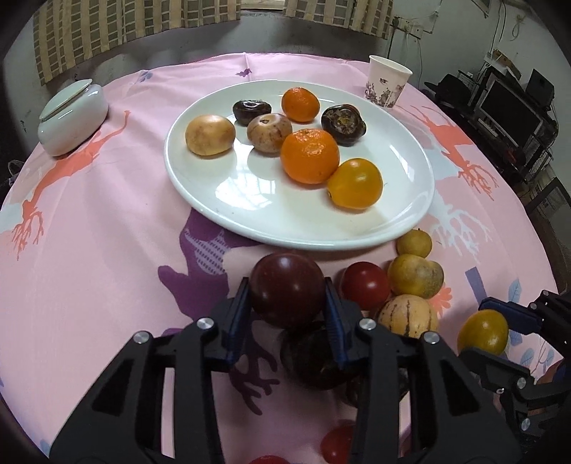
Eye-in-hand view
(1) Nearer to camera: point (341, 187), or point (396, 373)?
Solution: point (396, 373)
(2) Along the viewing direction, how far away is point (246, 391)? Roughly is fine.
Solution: 10 centimeters
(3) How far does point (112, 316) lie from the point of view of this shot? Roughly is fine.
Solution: 11 centimeters
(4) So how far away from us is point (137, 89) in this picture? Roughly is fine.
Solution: 28 centimeters
